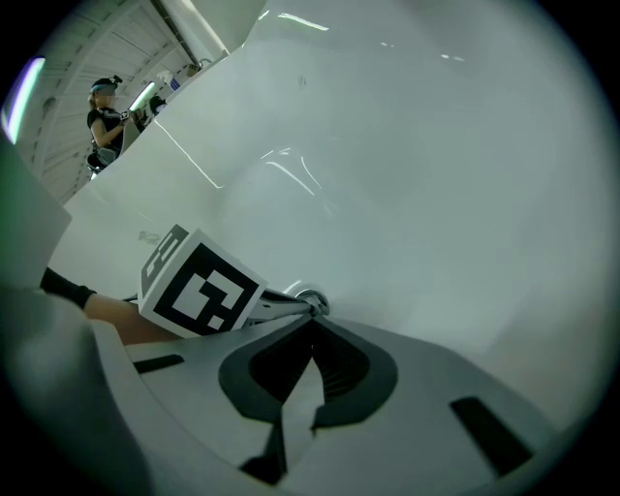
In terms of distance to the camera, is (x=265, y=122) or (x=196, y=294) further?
(x=265, y=122)

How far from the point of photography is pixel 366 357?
2.16 inches

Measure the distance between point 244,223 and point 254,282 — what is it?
37.7 cm

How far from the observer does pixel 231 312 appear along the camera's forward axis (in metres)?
0.08

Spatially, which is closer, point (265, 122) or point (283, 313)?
point (283, 313)

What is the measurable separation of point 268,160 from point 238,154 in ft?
0.62

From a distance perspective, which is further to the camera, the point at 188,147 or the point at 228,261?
the point at 188,147

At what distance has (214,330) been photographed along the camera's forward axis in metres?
0.07

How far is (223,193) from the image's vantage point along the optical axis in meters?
0.54

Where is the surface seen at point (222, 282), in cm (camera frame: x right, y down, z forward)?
(-5.5, 2.2, 8.1)

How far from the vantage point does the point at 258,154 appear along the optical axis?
0.53 m

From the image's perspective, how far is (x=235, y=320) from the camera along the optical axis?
0.278 ft

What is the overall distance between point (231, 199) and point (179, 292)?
54.6 centimetres

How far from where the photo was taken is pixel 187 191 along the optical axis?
49.6 centimetres

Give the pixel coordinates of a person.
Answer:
[106,115]

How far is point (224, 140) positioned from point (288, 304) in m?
0.73

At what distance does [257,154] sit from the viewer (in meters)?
0.54

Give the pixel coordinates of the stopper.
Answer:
[312,300]

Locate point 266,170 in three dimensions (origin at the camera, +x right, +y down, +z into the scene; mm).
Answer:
(-156, -266, 471)
